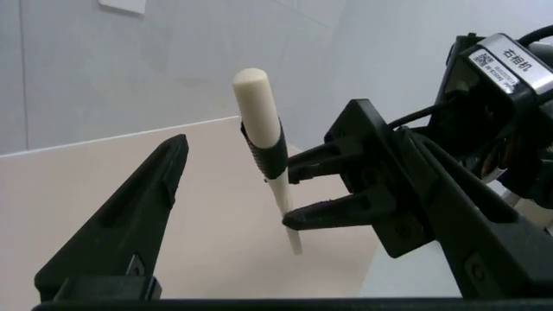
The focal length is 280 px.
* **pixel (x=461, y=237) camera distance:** 8.6 cm.
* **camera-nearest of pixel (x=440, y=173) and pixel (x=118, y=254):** Pixel (x=118, y=254).
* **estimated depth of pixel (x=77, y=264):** 6.8 cm.
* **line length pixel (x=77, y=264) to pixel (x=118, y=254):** 0.9 cm.
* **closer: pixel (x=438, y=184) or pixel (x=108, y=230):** Pixel (x=108, y=230).
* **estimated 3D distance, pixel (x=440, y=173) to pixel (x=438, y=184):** 0.4 cm.
